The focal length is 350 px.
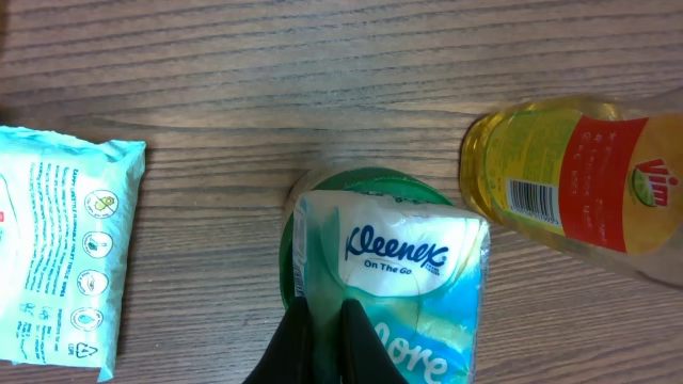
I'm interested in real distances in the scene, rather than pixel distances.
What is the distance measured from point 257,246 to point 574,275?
19.8 cm

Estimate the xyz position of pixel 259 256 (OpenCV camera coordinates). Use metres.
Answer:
(-0.043, 0.036, 0.190)

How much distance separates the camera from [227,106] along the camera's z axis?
6.94 inches

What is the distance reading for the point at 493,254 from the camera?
0.684 ft

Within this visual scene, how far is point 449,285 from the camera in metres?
0.09

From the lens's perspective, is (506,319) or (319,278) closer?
(319,278)

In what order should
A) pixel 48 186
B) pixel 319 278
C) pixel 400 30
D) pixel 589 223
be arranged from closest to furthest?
pixel 319 278
pixel 589 223
pixel 48 186
pixel 400 30

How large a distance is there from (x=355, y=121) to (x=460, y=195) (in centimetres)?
7.5

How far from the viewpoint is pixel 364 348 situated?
0.217 feet

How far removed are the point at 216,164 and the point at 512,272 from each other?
0.608ft

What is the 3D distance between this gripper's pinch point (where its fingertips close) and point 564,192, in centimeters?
9.1

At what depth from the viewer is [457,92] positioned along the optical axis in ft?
0.63

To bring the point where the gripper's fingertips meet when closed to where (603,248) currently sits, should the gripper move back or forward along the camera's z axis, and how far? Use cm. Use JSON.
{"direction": "forward", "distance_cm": 1.8}

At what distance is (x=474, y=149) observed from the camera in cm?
18.2

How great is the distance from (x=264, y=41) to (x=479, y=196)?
0.447 feet

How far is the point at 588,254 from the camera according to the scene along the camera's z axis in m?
0.12

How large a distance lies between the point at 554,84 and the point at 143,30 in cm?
22.2

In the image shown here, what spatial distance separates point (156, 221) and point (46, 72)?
0.09 metres

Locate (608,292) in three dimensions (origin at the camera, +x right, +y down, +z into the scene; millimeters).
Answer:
(177, 67, 223)

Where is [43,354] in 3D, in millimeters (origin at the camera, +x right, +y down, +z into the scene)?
(-138, 77, 160)

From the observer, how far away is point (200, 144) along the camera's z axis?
0.18 metres

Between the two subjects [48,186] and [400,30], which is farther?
[400,30]

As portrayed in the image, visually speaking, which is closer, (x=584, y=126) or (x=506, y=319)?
(x=584, y=126)

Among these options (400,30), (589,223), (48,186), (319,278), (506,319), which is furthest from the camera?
(506,319)

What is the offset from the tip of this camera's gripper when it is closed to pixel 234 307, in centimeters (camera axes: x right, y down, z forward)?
(-5.8, 3.0, 9.7)

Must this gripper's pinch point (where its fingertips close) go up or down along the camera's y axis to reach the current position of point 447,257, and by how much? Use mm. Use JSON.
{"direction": "up", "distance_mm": 17}

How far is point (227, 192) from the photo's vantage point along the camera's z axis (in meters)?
0.18
